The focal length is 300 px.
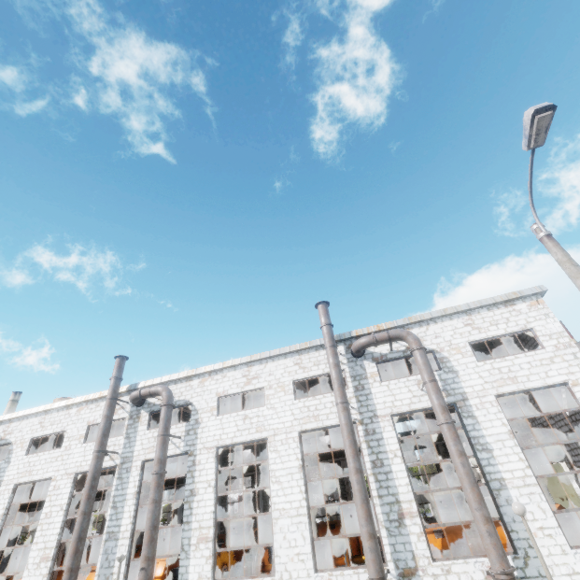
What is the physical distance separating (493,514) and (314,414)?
70.4 feet

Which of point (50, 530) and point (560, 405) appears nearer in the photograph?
point (560, 405)

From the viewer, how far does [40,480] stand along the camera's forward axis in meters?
18.0

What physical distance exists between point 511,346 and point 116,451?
2427 centimetres

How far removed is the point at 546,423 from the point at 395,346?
1011 centimetres

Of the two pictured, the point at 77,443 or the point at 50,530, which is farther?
the point at 77,443

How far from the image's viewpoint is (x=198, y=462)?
15.5 metres

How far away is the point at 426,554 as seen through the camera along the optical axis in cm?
1109

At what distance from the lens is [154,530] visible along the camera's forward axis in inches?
528

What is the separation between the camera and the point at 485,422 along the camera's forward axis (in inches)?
496

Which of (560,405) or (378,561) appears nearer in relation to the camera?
(378,561)

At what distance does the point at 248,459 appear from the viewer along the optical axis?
3221 centimetres

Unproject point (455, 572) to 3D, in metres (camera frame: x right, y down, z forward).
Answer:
(5.87, 10.03, 10.62)

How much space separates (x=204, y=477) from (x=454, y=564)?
434 inches

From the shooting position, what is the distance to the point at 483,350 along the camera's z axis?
21.0m

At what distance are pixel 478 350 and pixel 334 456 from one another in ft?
55.3

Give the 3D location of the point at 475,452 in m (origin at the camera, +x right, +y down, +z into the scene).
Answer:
(7.65, 6.72, 12.27)

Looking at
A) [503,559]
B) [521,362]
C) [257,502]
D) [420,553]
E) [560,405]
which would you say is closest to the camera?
[503,559]

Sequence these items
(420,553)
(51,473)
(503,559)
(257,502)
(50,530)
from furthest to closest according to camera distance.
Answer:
(257,502) → (51,473) → (50,530) → (420,553) → (503,559)

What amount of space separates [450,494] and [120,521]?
25325 millimetres

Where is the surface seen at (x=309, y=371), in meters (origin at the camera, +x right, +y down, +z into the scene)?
(1.07, 4.45, 16.18)

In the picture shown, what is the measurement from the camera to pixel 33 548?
51.9 ft

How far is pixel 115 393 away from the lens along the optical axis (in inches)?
713
